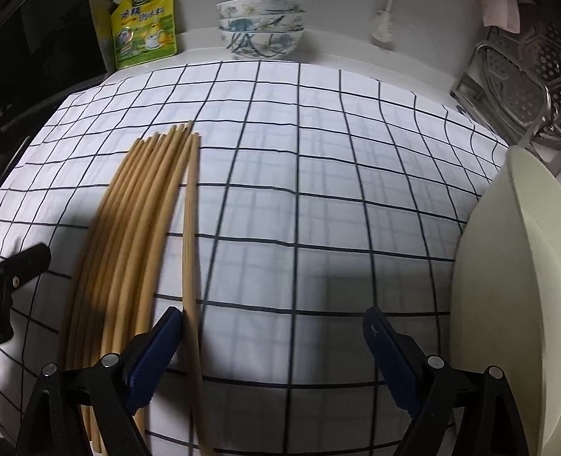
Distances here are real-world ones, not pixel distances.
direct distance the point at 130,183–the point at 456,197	27.4 centimetres.
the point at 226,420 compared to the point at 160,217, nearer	The point at 226,420.
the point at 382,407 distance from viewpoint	9.3 centimetres.
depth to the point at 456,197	18.0 centimetres.
